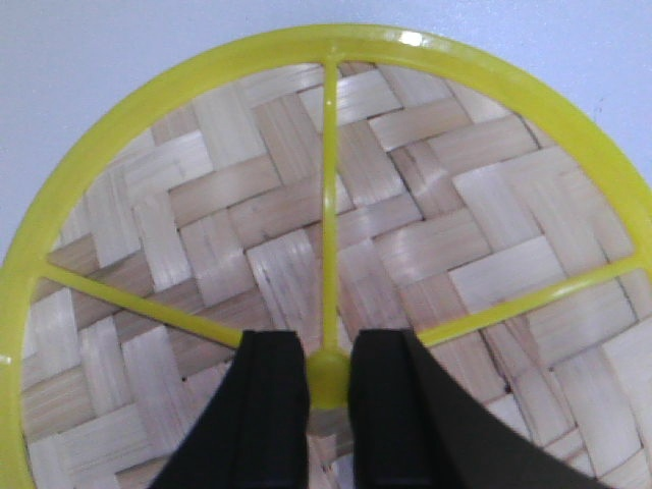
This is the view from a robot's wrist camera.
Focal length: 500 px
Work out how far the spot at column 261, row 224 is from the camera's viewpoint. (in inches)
5.7 inches
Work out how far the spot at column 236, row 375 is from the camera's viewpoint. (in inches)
3.7 inches
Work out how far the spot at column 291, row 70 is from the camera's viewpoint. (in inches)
6.4 inches
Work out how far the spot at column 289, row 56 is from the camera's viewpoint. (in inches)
6.4 inches
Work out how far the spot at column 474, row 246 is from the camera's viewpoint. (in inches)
5.6 inches
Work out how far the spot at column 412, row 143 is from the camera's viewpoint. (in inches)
6.1 inches
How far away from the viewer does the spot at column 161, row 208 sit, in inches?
6.0 inches
